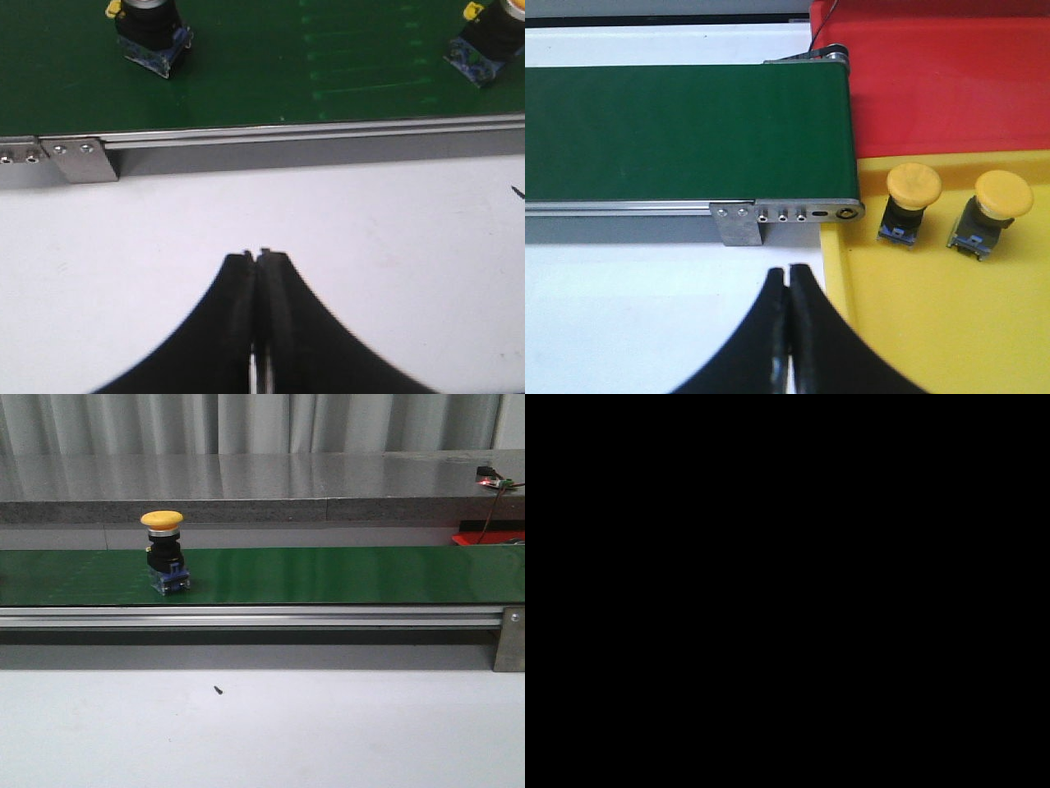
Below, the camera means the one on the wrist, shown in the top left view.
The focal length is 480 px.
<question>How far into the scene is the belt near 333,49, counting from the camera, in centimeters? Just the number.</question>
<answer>31.9</answer>
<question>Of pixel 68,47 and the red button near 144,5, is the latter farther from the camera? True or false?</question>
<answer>False</answer>
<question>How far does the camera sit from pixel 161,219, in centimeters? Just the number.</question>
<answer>34.1</answer>
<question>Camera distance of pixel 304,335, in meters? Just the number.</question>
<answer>0.081</answer>
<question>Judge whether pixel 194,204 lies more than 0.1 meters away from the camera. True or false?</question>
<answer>True</answer>
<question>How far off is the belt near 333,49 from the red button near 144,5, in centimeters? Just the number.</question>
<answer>13.0</answer>
